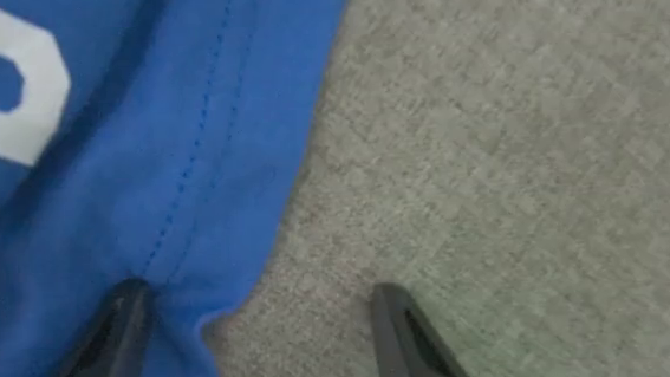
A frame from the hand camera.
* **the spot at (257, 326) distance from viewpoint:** 10.0 cm
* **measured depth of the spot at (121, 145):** 9.2 cm
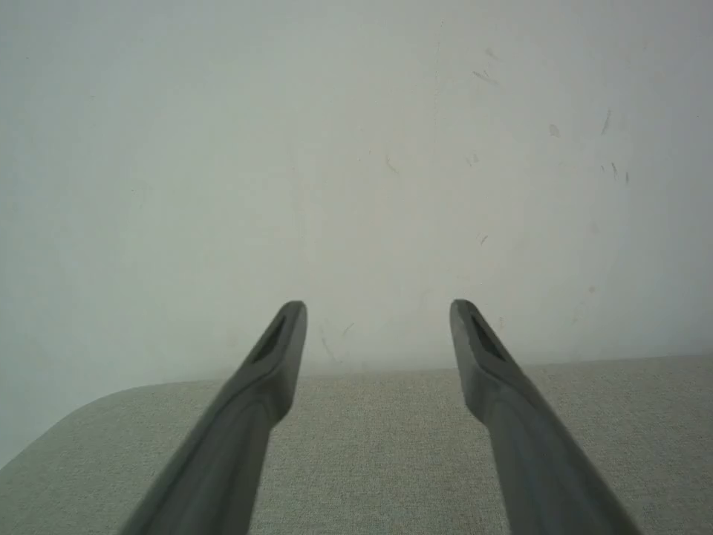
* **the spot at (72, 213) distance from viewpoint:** 52.3 cm
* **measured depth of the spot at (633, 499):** 22.1 cm
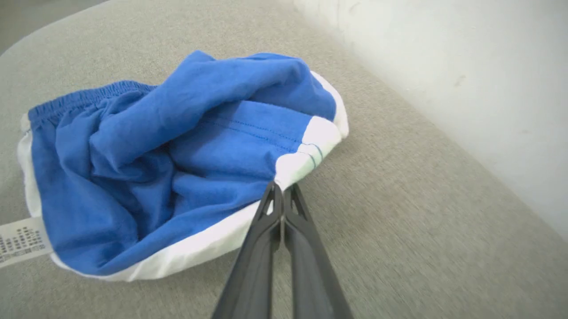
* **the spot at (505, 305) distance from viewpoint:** 18.1 cm
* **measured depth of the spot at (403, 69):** 35.2 cm
